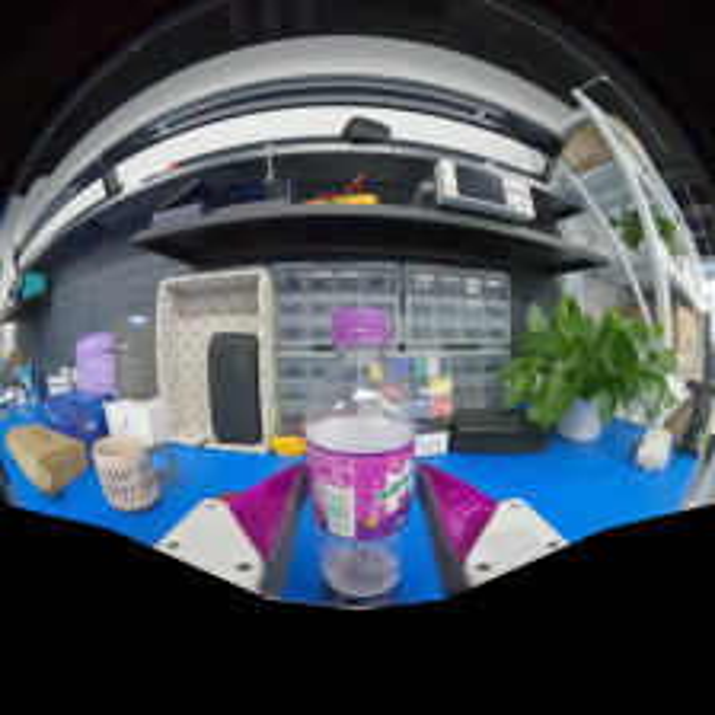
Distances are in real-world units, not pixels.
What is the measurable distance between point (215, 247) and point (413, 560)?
0.735 metres

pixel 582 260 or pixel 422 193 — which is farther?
pixel 582 260

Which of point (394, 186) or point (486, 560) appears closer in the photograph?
point (486, 560)

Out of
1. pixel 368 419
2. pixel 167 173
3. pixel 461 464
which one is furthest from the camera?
pixel 167 173

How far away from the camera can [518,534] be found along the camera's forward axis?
70mm

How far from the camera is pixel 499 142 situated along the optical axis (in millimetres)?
729

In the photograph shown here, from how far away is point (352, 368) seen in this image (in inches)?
5.27

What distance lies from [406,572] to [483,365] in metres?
0.516

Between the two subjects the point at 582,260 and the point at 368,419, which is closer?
the point at 368,419

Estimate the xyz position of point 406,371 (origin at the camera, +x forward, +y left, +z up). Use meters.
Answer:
(0.553, -0.097, -0.030)

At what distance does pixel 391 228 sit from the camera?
0.505m

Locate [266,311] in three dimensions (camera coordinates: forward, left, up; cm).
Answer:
(49.2, 16.9, 8.4)

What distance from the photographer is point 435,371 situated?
1.825 ft

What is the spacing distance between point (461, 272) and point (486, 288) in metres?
0.076

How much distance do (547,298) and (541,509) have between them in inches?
29.60

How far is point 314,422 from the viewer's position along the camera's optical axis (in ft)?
0.431

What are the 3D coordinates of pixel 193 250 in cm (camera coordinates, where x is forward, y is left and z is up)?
(58.9, 42.6, 27.3)

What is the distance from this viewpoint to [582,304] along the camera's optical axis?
787 mm

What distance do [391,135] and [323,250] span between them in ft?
1.167

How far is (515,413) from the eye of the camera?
50.0 cm

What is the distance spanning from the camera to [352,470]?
12.1 cm

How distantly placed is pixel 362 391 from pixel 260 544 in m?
0.080

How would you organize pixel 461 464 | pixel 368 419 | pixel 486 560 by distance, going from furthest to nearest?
pixel 461 464, pixel 368 419, pixel 486 560
